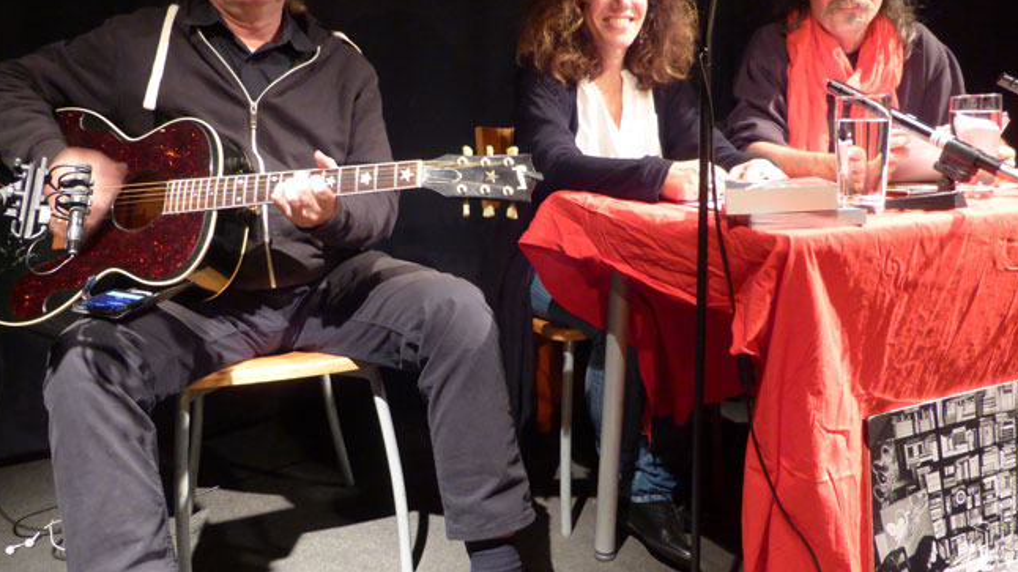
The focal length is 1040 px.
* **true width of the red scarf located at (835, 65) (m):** 0.33
